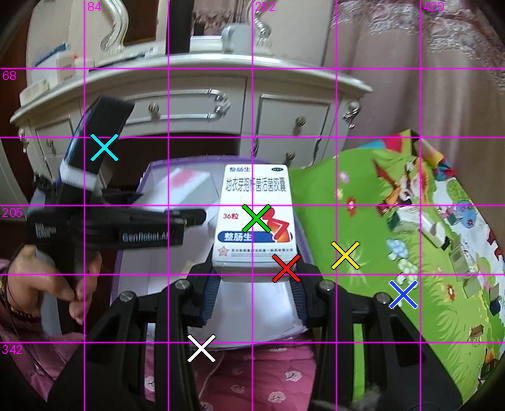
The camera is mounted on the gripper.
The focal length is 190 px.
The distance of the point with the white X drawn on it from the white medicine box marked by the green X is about 14 cm.
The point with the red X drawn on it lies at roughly 9 cm from the camera.
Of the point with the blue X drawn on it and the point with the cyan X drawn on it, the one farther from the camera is the point with the blue X drawn on it.
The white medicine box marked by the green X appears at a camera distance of 10 cm.
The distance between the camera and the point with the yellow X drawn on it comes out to 23 cm.
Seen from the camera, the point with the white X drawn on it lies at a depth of 14 cm.
